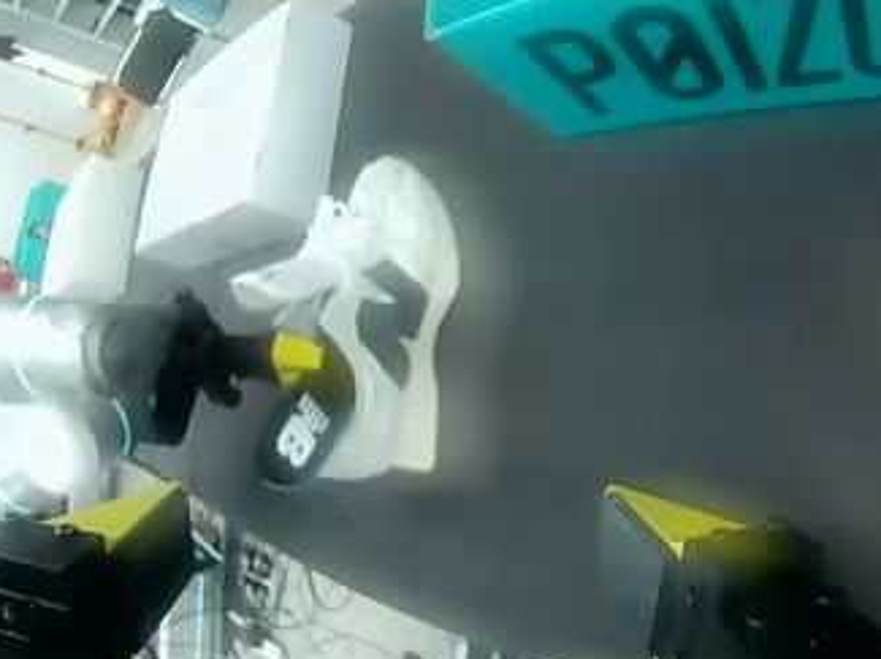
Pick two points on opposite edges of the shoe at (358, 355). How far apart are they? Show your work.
Real size ≈ 23.2 cm
Endpoints: (333, 202), (378, 472)
Size in the image = √((378 − 333)² + (472 − 202)²) = 274 px
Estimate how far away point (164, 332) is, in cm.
43.2
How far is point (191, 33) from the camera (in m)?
1.596
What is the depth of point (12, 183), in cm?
363.5
